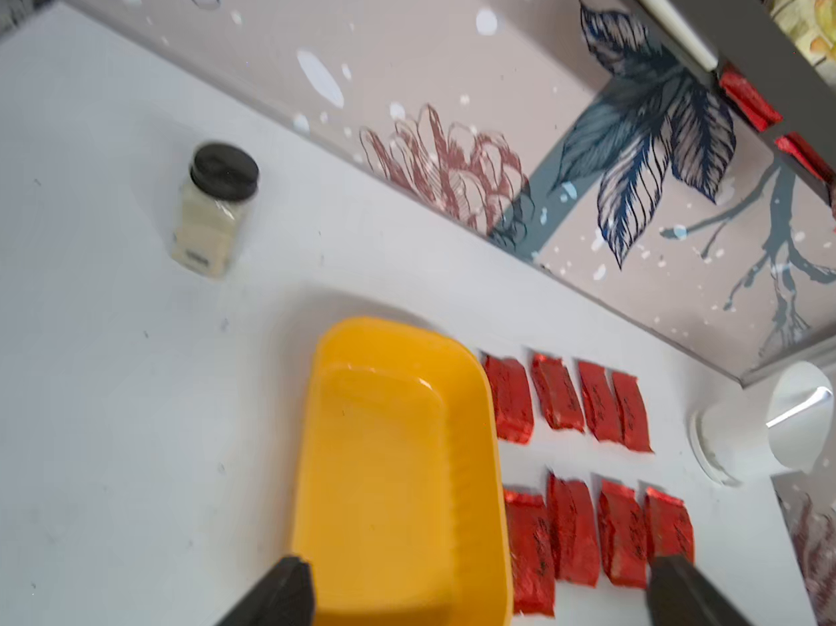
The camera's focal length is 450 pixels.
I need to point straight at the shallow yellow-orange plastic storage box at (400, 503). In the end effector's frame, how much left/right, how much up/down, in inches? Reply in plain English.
In the tool frame, pointing the fingers straight at the shallow yellow-orange plastic storage box at (400, 503) calls for a shift of 2.8 inches to the left and 8.5 inches down.

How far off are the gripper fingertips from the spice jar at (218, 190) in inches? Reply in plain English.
Straight-line range from the fingertips to the spice jar at (218, 190): 12.4 inches.

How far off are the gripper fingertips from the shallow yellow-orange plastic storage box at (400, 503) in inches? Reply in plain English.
Straight-line range from the fingertips to the shallow yellow-orange plastic storage box at (400, 503): 12.3 inches.

